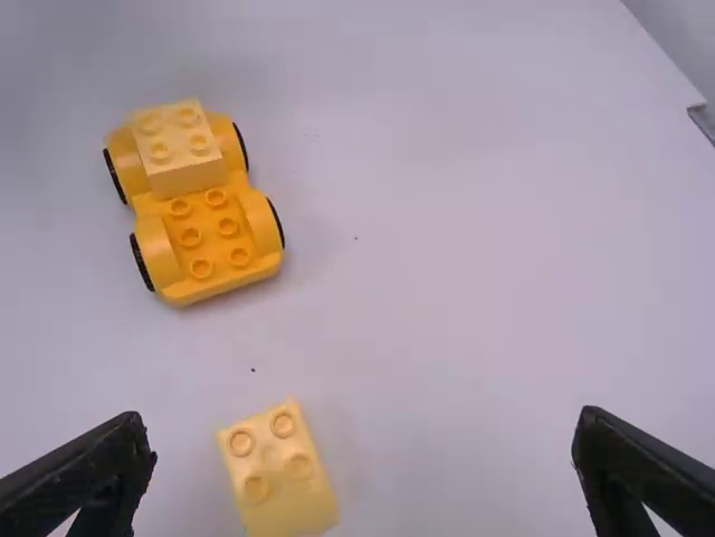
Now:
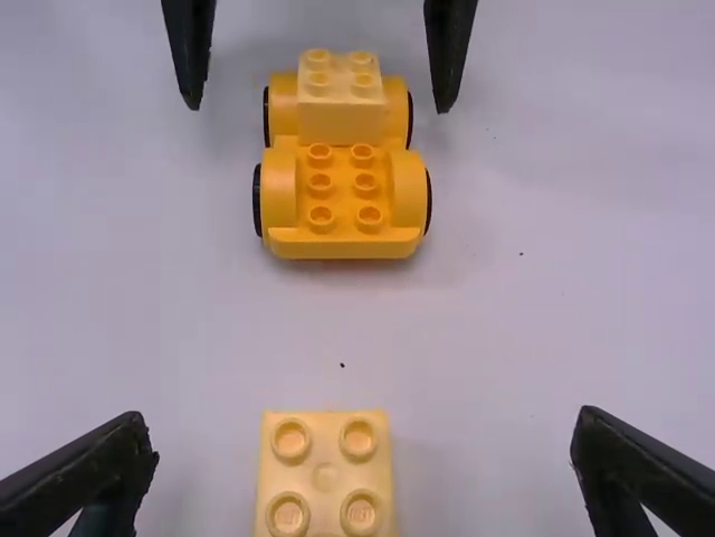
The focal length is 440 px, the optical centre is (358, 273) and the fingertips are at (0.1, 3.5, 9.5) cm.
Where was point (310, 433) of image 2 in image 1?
[251, 431]
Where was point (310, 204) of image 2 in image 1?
[188, 259]
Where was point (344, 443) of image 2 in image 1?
[275, 429]
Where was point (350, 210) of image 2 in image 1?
[222, 256]
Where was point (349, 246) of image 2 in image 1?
[229, 283]
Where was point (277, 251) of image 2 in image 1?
[173, 302]
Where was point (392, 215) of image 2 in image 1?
[255, 247]
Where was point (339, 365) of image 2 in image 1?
[250, 371]
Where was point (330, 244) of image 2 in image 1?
[214, 286]
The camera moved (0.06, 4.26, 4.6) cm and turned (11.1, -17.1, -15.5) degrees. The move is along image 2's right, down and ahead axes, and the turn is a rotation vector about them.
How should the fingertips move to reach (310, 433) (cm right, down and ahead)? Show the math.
In image 1: (251, 431)
Lens distortion: small
With the camera's turn undone = (251, 431) rotated by (-11.1, 17.1, 15.5) degrees = (328, 506)
Parallax in y = 506 − 433 = 73 px
Pixels from centre = 506 − 273 = 233 px
Depth = (focal length × move down − pixels from centre × move ahead) ÷ parallax = (440 × 4.26 − 233 × 4.6) ÷ 73 = (1874.4 − 1071.8) ÷ 73 = 802.6 ÷ 73 = 11.0 cm
Right of the camera = (x − centre x) × depth ÷ focal length = (310 − 358) × 11.0 ÷ 440 = -1.2 cm
Down from the camera = (y − centre y) × depth ÷ focal length = (433 − 273) × 11.0 ÷ 440 = 4.0 cm
From the fingertips = (right, down, depth) − fingertips = (-1.2, 4.0, 11.0) − (0.1, 3.5, 9.5) = (-1.3, 0.5, 1.5) cm
Between the fingers? maybe
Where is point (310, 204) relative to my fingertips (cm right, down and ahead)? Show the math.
In image 1: (188, 259)
Lens distortion: small
With the camera's turn undone = (188, 259) rotated by (-11.1, 17.1, 15.5) degrees = (323, 317)
Parallax in y = 317 − 204 = 113 px
Pixels from centre = 317 − 273 = 44 px
Depth = (focal length × move down − pixels from centre × move ahead) ÷ parallax = (440 × 4.26 − 44 × 4.6) ÷ 113 = (1874.4 − 202.4) ÷ 113 = 1672 ÷ 113 = 14.8 cm
Right of the camera = (x − centre x) × depth ÷ focal length = (310 − 358) × 14.8 ÷ 440 = -1.6 cm
Down from the camera = (y − centre y) × depth ÷ focal length = (204 − 273) × 14.8 ÷ 440 = -2.3 cm
From the fingertips = (right, down, depth) − fingertips = (-1.6, -2.3, 14.8) − (0.1, 3.5, 9.5) = (-1.7, -5.8, 5.3) cm
Between the fingers? no
